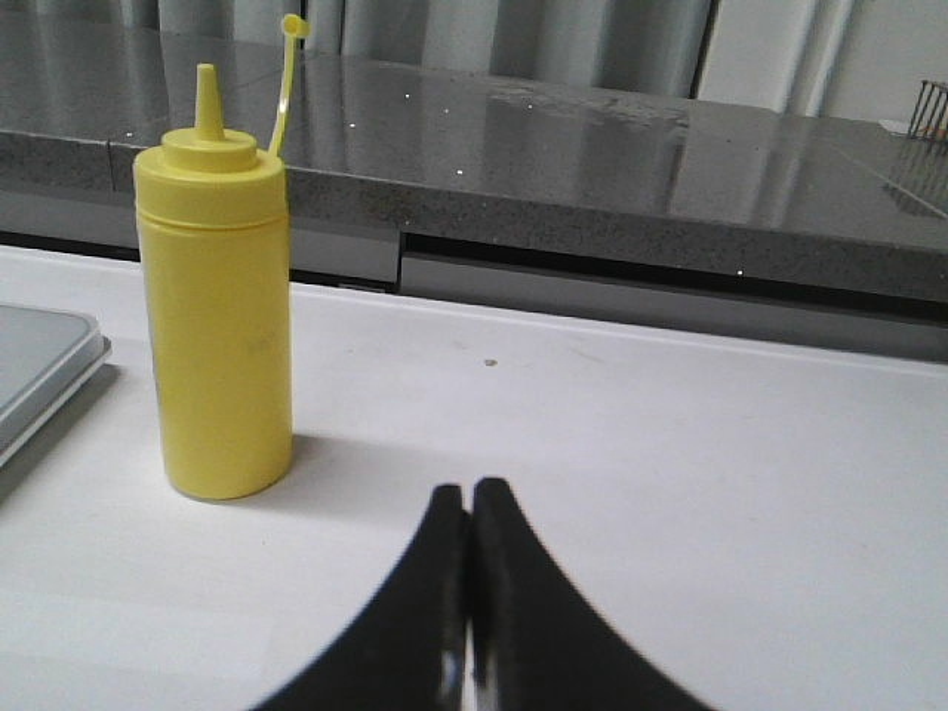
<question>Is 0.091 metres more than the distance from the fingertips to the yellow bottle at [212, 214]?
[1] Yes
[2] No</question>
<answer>2</answer>
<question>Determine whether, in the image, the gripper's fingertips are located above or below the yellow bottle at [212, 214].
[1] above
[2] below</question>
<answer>2</answer>
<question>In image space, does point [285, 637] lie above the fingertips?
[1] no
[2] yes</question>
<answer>1</answer>
